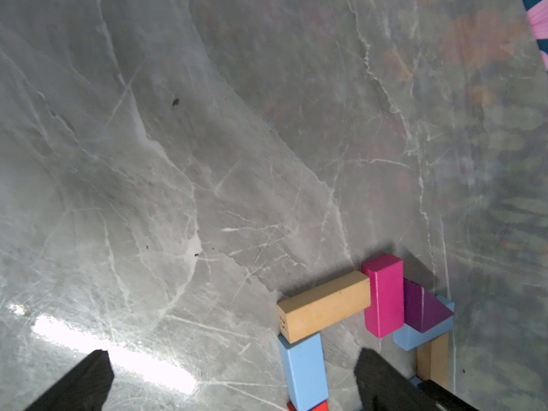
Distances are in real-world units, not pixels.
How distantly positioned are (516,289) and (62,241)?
18.60 inches

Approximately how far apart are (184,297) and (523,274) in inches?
16.09

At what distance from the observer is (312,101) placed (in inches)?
7.08

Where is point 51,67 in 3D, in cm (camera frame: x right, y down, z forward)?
(-10.5, -6.1, 11.1)

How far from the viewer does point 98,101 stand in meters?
0.12

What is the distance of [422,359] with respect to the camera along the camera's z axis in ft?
0.91

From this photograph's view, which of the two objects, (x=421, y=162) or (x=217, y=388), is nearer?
(x=217, y=388)

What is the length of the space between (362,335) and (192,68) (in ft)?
0.79

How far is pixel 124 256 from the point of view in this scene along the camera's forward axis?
137 mm

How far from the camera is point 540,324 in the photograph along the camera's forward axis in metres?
0.40

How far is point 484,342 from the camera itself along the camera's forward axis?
34.2 cm

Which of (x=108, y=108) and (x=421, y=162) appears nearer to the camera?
(x=108, y=108)

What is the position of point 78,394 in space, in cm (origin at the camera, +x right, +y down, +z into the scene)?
(-5.7, 5.1, 6.6)

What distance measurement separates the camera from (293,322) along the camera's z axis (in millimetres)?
184

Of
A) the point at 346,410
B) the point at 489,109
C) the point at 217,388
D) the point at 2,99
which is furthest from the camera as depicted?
the point at 489,109

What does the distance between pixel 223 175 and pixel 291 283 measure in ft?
0.30

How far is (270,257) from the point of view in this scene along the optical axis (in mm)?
183

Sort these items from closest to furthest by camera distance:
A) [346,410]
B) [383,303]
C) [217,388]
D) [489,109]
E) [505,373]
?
[217,388] → [383,303] → [346,410] → [489,109] → [505,373]

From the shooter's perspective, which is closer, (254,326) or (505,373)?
(254,326)

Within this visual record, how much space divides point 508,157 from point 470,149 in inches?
2.52

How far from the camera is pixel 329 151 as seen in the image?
0.19 m

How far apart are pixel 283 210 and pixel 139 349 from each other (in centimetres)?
12.5

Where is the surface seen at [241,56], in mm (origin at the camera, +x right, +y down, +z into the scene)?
(-20, -81, 153)
